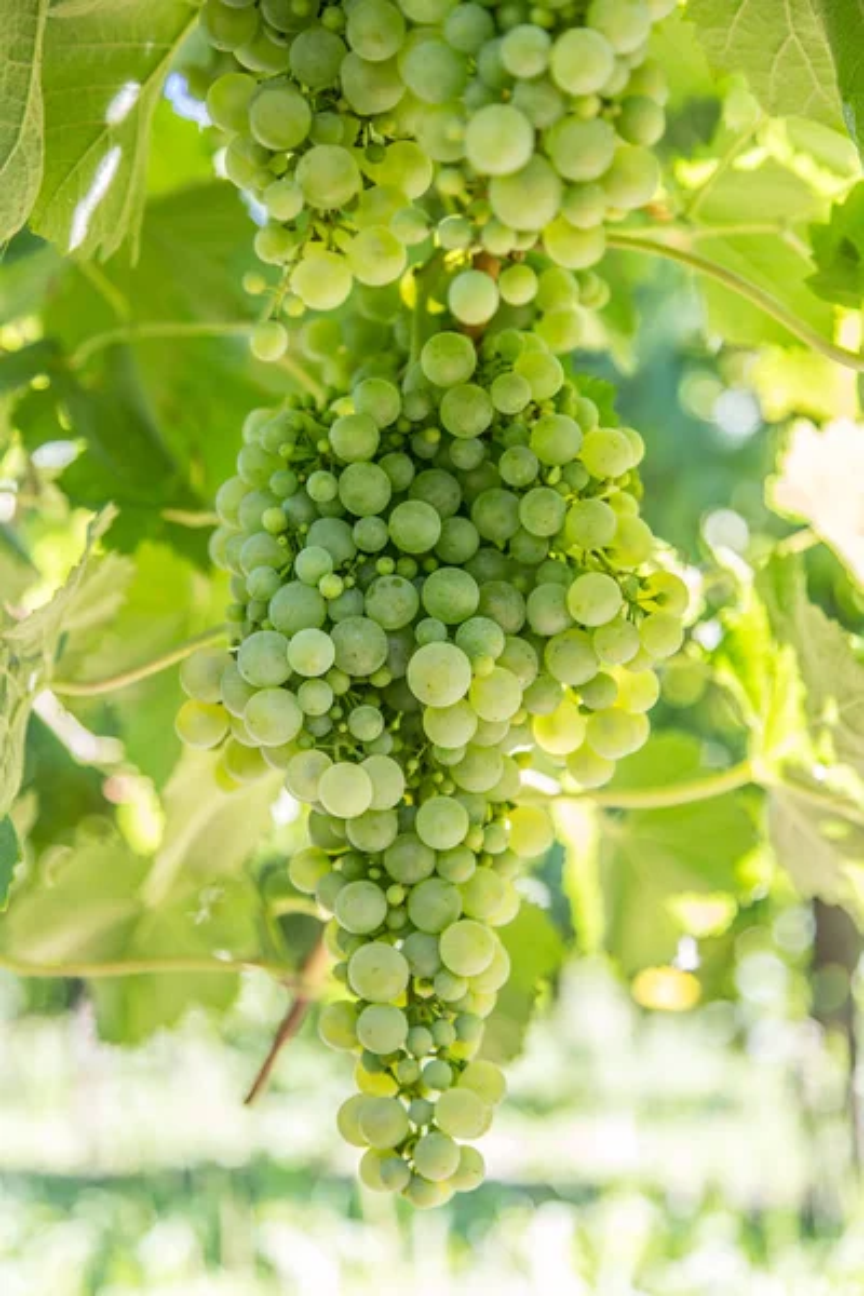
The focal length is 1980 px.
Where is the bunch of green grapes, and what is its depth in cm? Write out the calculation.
Location: (430, 692)
Edges: (398, 1191), (456, 335)
Size in pixels = sqrt((456 - 398)^2 + (1191 - 335)^2) = 858 px
Real size ≈ 17.9 cm
Depth = focal length * real size / size in pixels = 1980 * 17.9 / 858 = 41.3 cm
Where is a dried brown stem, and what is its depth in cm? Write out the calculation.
Location: (292, 1018)
Edges: (249, 1104), (322, 940)
Size in pixels = sqrt((322 - 249)^2 + (1104 - 940)^2) = 180 px
Real size ≈ 5.0 cm
Depth = focal length * real size / size in pixels = 1980 * 5.0 / 180 = 55.0 cm
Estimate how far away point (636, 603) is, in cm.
42.0
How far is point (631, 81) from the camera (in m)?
0.368
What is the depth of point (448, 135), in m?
0.364
